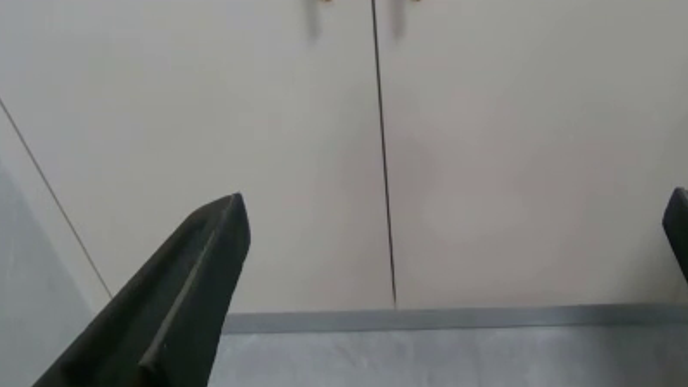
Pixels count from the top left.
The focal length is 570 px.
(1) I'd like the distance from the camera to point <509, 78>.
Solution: Its depth is about 592 millimeters.
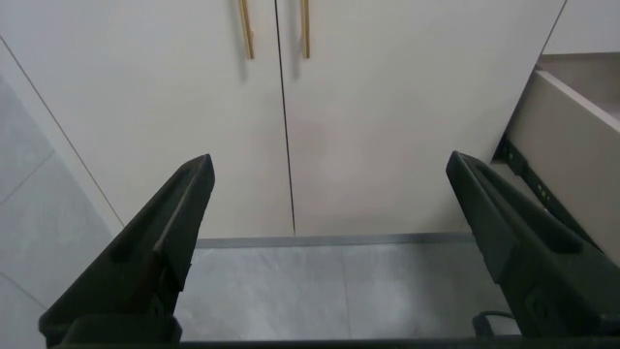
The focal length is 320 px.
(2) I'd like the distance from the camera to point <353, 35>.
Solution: Its depth is about 471 millimeters.
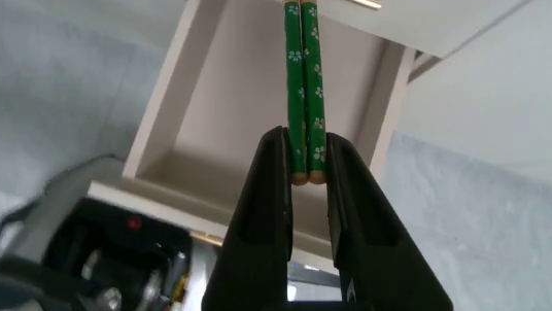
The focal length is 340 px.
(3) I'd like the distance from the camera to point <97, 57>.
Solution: Its depth is about 1049 millimeters.
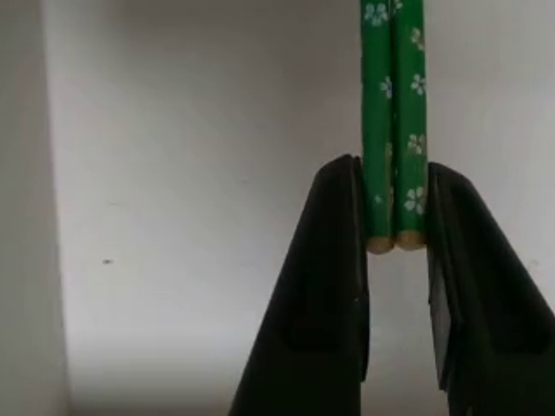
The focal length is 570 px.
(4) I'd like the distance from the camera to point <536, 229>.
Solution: Its depth is about 217 millimeters.
